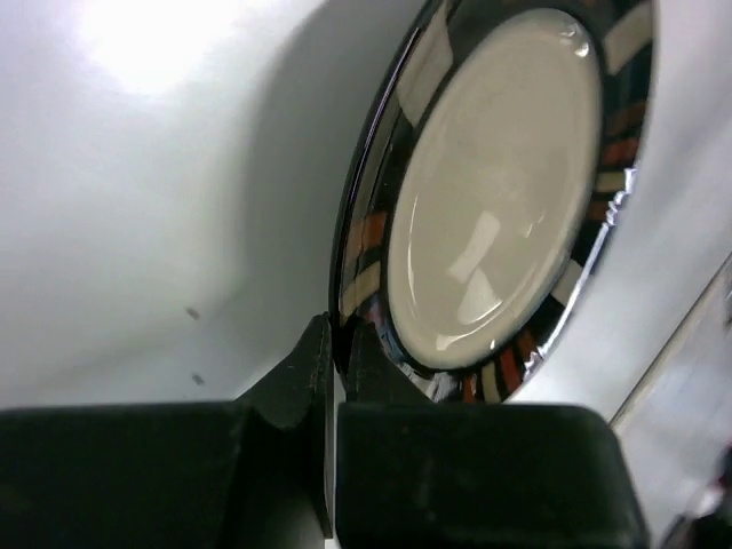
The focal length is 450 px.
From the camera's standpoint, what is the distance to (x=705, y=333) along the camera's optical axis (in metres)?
0.49

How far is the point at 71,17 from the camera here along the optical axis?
119 millimetres

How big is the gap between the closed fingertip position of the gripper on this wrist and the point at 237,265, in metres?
0.05

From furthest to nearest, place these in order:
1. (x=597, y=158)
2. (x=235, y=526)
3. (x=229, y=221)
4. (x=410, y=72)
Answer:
(x=597, y=158), (x=229, y=221), (x=410, y=72), (x=235, y=526)

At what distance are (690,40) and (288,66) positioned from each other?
0.29 metres

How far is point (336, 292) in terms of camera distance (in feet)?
0.44

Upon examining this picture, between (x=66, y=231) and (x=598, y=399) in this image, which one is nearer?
(x=66, y=231)

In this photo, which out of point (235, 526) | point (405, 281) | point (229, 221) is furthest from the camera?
point (405, 281)

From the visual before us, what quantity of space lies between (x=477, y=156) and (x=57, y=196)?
15.6cm

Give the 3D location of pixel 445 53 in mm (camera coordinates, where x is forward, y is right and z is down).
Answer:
(133, 22, -66)

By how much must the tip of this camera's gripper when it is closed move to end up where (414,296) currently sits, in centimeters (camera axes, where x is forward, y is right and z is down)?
(4.1, 2.5, -0.9)

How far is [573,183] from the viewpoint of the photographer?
243 mm

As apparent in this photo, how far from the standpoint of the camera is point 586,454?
3.2 cm

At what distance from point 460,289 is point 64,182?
163mm

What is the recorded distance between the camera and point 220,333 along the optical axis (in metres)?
0.17

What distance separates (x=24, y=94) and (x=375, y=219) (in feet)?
0.34

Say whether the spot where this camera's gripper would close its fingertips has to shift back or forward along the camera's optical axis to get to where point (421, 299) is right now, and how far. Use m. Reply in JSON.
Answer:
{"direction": "forward", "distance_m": 0.045}

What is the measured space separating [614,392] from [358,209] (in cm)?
38.3

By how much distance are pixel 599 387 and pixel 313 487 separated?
1.261 feet

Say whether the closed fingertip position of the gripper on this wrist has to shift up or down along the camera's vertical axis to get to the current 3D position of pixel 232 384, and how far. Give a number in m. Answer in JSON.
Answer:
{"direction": "down", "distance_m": 0.027}

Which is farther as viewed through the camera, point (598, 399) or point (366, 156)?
point (598, 399)

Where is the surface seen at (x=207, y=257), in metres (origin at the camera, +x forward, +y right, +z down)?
(0.161, -0.058, -0.006)

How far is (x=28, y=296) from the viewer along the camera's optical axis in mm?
136

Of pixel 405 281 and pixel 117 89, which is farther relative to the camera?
pixel 405 281

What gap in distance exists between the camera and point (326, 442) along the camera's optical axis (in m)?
0.09

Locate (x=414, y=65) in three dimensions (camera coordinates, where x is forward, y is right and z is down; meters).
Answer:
(0.123, 0.012, -0.057)

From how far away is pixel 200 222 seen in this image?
155mm
